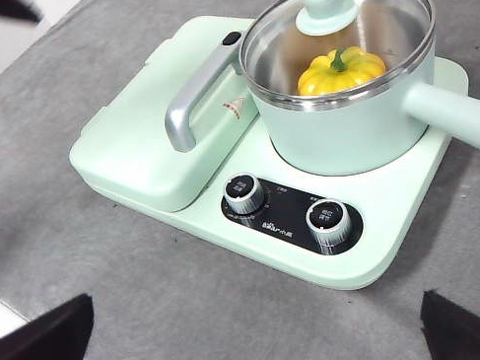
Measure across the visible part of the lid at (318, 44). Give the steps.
True size ≈ 15.3 cm
Endpoints: (244, 71), (432, 4)
Size in pixels = √((432 − 244)² + (71 − 4)²) = 200 px
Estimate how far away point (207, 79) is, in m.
0.417
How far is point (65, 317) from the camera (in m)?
0.107
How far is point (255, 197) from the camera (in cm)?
38.5
